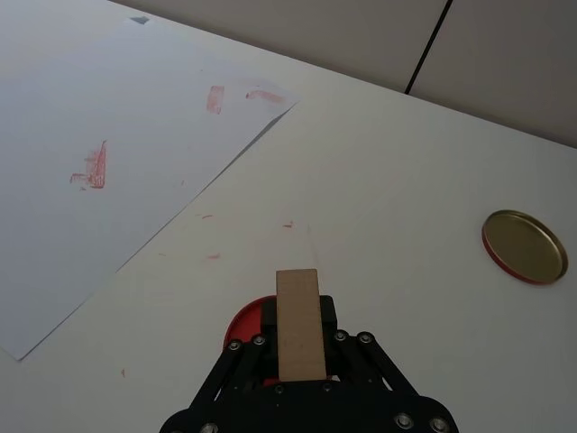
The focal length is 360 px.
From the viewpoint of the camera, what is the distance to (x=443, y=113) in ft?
1.275

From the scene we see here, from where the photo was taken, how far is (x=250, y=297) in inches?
9.07

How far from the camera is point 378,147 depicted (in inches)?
13.37

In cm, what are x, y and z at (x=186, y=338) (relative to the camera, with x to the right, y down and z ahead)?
(-6.1, 7.2, 20.8)

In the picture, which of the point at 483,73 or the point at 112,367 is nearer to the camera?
the point at 112,367

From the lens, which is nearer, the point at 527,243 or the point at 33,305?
the point at 33,305

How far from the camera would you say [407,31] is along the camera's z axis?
373 millimetres

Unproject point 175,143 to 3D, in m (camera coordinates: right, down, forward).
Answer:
(-0.097, -0.061, 0.299)

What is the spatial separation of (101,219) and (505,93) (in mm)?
422

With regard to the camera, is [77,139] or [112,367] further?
[77,139]

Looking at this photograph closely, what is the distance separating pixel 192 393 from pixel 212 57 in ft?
1.065

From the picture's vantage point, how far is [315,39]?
1.324 feet

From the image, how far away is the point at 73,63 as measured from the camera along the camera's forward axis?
33.3 cm

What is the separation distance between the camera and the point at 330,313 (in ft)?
0.490

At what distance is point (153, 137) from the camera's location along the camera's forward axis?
299 millimetres

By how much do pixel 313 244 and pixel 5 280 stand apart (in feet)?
0.648

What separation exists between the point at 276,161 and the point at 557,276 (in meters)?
0.247
